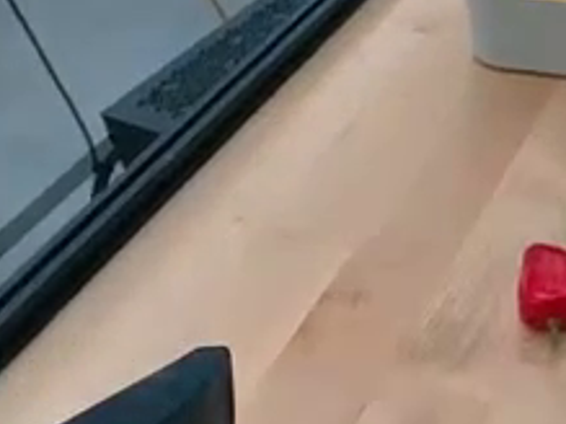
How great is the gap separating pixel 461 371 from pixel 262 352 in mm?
86

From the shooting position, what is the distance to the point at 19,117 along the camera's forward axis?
2.33 meters

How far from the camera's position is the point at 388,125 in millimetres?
474

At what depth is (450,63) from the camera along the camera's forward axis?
51.0 cm

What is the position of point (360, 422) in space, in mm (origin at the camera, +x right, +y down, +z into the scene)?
(31, 82, 323)

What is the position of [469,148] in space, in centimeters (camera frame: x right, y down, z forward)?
(10.0, -3.4, 44.3)

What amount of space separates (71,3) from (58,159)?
0.94m

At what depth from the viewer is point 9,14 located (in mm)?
2870

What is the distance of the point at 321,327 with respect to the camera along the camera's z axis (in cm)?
36.6

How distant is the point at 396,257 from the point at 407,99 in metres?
0.13

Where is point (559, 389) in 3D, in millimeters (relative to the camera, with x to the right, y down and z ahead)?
(108, 69, 315)

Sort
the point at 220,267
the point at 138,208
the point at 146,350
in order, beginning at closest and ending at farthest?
the point at 146,350 < the point at 220,267 < the point at 138,208

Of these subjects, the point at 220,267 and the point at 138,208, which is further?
the point at 138,208

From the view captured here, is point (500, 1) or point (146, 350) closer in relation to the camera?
point (146, 350)

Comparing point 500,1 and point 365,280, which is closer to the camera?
point 365,280

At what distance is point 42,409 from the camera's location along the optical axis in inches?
14.23

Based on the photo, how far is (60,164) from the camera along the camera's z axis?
82.91 inches

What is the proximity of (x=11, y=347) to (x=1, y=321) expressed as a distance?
0.01 m

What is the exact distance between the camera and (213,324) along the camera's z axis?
14.98 inches

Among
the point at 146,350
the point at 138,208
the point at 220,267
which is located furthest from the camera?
the point at 138,208

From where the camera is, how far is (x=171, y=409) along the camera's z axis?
8.6cm

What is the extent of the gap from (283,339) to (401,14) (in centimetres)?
29.1

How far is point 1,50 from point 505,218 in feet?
8.24
